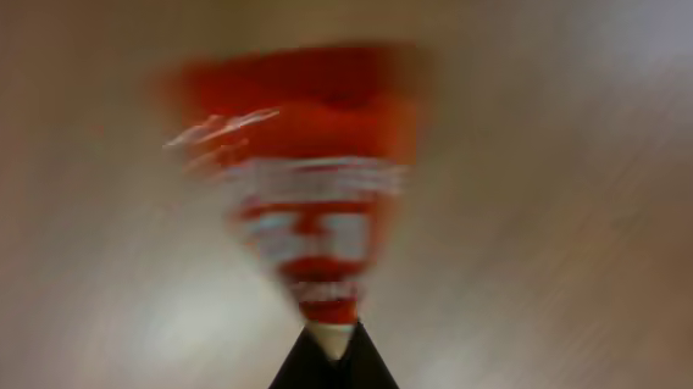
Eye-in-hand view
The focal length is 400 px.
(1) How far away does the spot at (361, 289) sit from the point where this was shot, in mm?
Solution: It's 270mm away.
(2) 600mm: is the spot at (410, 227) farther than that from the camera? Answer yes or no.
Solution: No.
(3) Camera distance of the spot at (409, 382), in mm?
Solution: Its depth is about 291mm.
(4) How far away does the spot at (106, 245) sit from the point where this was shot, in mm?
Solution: The spot at (106, 245) sits about 257mm away.
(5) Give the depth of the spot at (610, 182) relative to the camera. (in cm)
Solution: The camera is 25.1cm from the spot at (610, 182).
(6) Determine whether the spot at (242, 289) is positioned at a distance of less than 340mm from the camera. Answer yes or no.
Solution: Yes.
